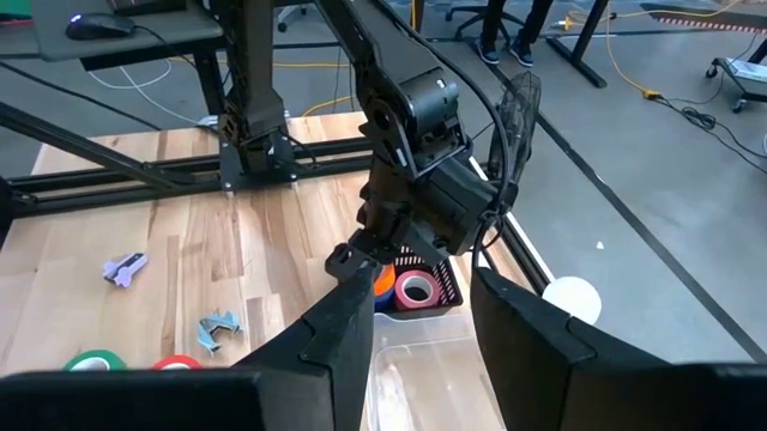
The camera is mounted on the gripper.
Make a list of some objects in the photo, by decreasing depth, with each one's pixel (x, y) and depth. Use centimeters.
- black computer mouse: [83, 26], 80.4 cm
- red tape roll: [412, 289], 54.6 cm
- purple plastic clamp: [120, 273], 51.5 cm
- clear plastic container: [428, 374], 48.7 cm
- white round disc: [575, 296], 40.8 cm

